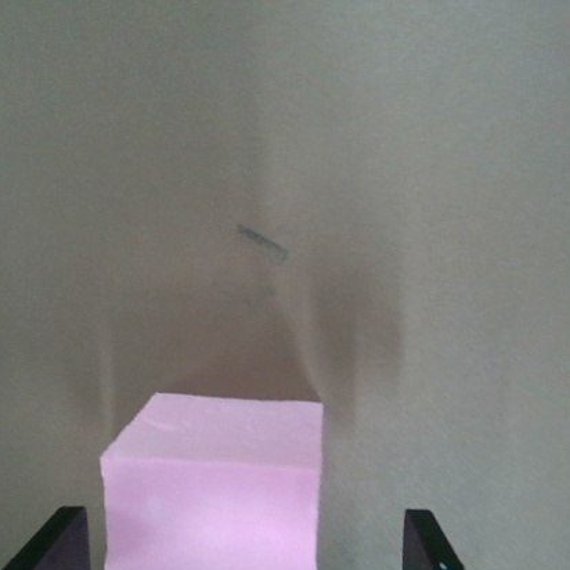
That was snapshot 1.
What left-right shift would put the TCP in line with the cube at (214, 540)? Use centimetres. 0.8 left
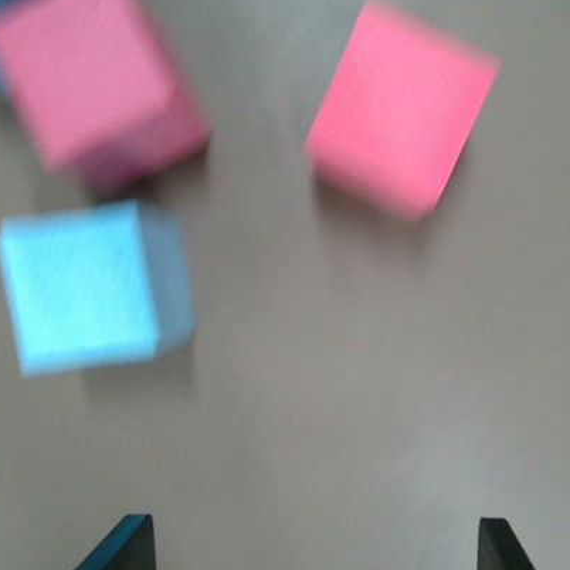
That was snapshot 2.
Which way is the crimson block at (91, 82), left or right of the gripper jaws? left
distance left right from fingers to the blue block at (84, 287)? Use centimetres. 10.3 left
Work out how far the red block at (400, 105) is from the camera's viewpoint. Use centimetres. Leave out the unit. 22.7
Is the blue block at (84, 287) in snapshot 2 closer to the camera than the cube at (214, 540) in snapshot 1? no
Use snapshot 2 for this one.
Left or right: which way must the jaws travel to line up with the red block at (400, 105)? right
